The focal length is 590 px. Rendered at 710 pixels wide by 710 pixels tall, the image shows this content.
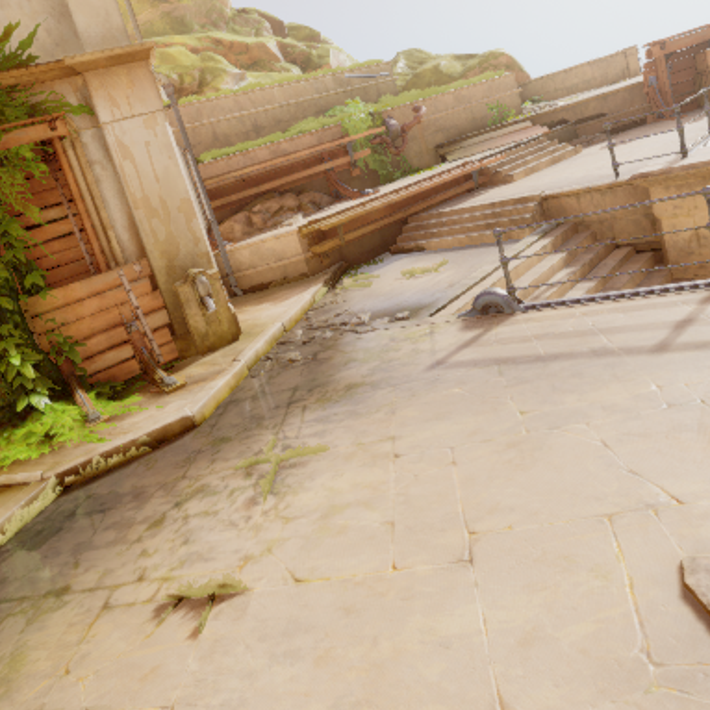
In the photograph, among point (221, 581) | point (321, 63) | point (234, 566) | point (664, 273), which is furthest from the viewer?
point (321, 63)

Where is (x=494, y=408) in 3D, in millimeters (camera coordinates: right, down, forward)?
(1138, 422, 5311)

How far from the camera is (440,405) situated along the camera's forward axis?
5629mm

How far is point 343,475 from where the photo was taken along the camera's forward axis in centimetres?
490

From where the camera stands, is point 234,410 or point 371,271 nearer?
point 234,410

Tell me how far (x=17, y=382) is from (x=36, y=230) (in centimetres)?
213

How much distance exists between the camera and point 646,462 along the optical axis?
4153 mm

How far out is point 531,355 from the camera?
614 cm

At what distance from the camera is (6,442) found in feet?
22.5

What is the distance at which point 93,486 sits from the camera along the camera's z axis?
587cm

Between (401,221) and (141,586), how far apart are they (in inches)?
428

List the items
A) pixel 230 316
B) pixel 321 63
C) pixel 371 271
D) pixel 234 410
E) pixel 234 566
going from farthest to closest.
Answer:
pixel 321 63 → pixel 371 271 → pixel 230 316 → pixel 234 410 → pixel 234 566

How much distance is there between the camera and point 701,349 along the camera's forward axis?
17.6ft

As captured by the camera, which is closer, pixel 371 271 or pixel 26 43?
pixel 26 43

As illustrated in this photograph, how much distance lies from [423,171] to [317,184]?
314 centimetres

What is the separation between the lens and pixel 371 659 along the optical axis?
3.20 meters

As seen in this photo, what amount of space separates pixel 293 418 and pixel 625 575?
11.5 ft

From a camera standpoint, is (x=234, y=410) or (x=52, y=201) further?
(x=52, y=201)

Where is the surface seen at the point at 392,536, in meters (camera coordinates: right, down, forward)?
(0.21, 1.15, 4.05)

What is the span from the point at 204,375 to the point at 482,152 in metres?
12.1

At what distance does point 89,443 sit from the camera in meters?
6.51

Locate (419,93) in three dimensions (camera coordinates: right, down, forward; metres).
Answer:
(1.88, -7.82, 17.31)

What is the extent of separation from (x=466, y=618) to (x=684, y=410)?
2.37 meters
